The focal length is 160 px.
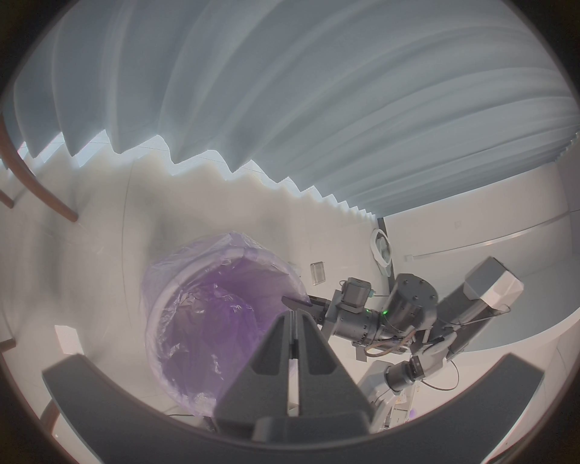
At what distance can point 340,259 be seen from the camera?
104.9 cm

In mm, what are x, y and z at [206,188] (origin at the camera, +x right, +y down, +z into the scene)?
(-307, -162, 524)

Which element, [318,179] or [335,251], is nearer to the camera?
[318,179]

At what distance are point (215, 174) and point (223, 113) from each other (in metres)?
0.249

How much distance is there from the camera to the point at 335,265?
0.989m

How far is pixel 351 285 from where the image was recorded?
0.208 meters

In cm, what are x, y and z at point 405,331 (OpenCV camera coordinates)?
(16.9, 14.6, 17.3)

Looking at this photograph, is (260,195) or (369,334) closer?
(369,334)

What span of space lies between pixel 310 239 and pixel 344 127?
0.579 m

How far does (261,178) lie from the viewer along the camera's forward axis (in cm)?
72.3

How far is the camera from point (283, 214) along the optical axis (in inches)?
30.21

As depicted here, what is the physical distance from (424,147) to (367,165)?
306 millimetres

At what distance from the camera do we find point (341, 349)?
86.3 centimetres

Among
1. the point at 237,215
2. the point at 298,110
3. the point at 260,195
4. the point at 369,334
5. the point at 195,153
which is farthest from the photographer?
the point at 260,195

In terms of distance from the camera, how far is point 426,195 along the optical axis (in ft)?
3.719

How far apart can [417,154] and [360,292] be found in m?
0.814

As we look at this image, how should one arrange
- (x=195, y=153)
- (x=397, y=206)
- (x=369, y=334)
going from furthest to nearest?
(x=397, y=206) > (x=195, y=153) > (x=369, y=334)

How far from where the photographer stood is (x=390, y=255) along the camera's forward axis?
5.484 ft

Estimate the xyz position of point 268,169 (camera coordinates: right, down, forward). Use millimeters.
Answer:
(-99, -286, 680)

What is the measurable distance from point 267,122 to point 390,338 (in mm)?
566

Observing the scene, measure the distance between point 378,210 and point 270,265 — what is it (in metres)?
1.644

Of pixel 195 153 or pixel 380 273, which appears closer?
pixel 195 153

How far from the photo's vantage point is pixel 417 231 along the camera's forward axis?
1.589 metres
